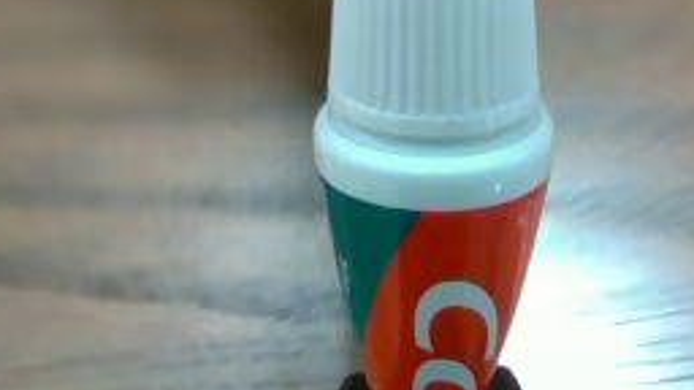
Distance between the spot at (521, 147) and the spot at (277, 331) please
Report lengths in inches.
~4 inches
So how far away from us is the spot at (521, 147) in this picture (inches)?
The camera is 3 inches from the spot at (521, 147).
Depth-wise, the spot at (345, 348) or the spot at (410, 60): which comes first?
Should be the spot at (410, 60).
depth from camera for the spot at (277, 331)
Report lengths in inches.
That's 6 inches.
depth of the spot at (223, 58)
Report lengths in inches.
Estimated at 5 inches.
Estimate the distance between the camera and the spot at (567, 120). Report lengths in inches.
It's 5 inches away.
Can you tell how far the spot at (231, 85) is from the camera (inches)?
5 inches, roughly.
